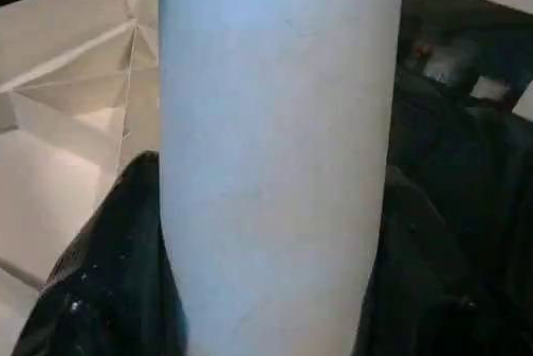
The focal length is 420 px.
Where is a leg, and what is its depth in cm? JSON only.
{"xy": [277, 120], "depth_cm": 6.5}
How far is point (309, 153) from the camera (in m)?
0.07
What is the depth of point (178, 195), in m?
0.07
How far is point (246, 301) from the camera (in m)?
0.07
